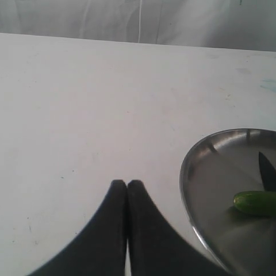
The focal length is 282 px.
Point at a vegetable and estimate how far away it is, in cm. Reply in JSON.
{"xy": [257, 202], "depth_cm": 29.7}
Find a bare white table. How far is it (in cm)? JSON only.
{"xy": [55, 115], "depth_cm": 43.2}
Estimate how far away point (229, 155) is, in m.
0.38
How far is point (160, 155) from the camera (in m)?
0.37
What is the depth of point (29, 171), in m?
0.33
